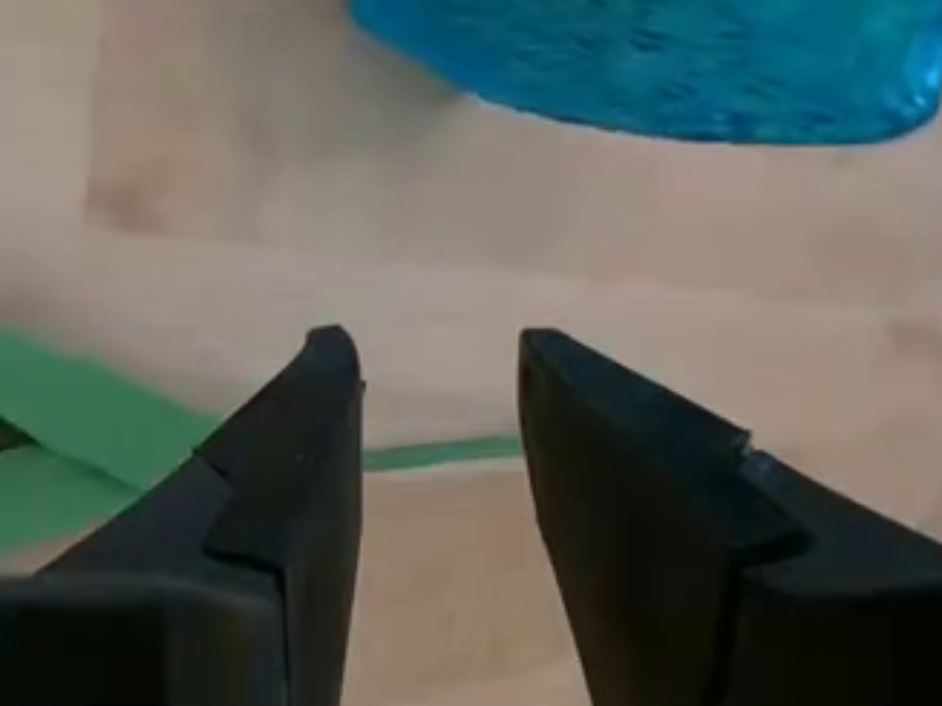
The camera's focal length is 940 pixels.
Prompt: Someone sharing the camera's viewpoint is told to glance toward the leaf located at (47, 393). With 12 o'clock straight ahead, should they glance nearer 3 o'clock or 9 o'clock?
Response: 9 o'clock

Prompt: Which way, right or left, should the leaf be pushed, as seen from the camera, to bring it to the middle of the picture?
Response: right

